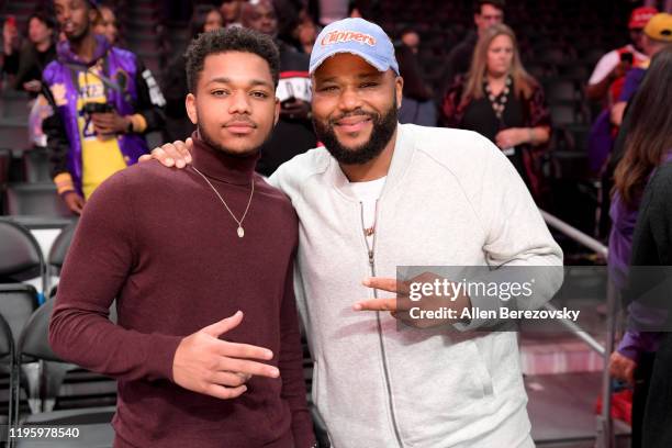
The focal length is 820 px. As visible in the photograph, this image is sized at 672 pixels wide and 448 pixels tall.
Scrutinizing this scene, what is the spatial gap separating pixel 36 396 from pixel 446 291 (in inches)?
80.8

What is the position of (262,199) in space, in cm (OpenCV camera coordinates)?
(-16, -6, 185)

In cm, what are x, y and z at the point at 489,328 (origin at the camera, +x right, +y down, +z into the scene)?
(34, 23, 181)

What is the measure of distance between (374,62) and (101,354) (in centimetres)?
84

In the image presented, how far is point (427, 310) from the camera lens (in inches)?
67.4

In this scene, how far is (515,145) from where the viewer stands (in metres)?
4.22

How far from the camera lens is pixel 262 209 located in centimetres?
183

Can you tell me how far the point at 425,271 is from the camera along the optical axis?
5.83 feet

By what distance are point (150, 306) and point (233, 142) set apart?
387 mm

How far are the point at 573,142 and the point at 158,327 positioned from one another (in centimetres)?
668

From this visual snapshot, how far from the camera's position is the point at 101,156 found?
12.5 feet

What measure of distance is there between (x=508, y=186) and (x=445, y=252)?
209mm

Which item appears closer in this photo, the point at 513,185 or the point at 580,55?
the point at 513,185

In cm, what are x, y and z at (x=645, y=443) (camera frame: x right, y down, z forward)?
(78, 55, 207)

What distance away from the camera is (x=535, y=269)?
5.85 feet

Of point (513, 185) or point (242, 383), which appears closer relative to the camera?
point (242, 383)

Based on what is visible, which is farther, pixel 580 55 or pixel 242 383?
pixel 580 55

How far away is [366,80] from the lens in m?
1.86

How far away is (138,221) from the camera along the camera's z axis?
162 cm

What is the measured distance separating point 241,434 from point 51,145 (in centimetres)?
253

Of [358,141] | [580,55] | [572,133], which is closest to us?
[358,141]

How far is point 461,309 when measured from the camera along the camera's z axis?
1729mm

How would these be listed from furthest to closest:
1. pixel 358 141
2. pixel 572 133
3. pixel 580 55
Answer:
pixel 580 55 → pixel 572 133 → pixel 358 141
